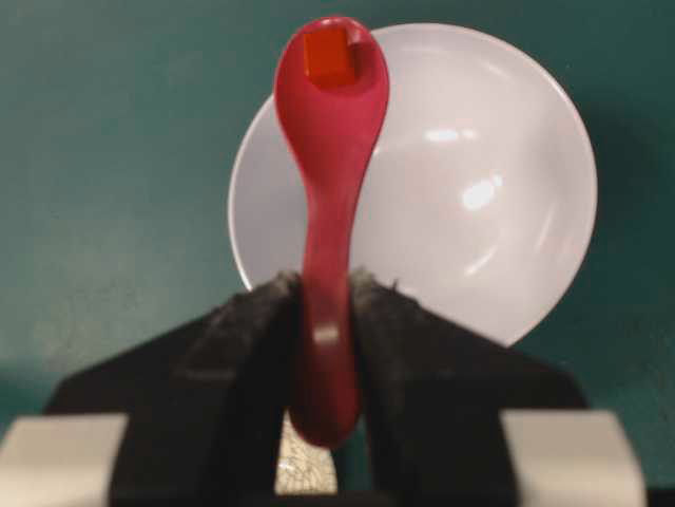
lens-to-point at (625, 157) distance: 32.6 centimeters
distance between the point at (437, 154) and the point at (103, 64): 22.1 centimeters
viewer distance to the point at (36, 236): 40.4 centimeters
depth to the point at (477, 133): 31.9 centimeters
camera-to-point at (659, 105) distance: 32.8 centimeters
